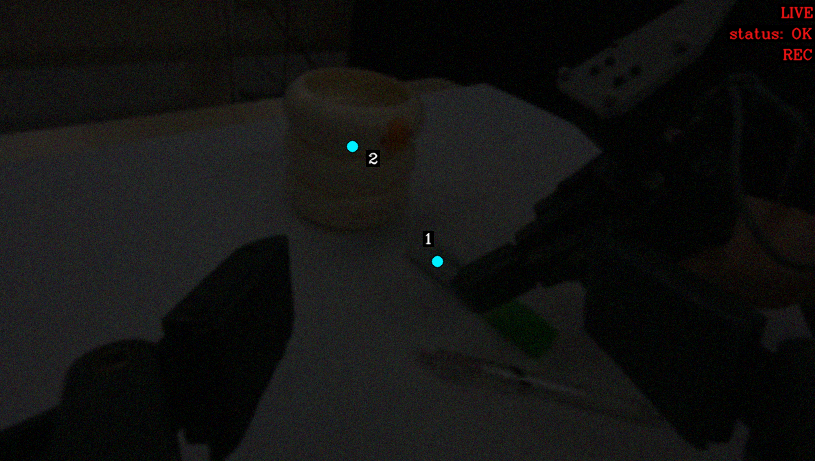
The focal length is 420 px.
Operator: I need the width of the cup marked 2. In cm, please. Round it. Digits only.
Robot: 9
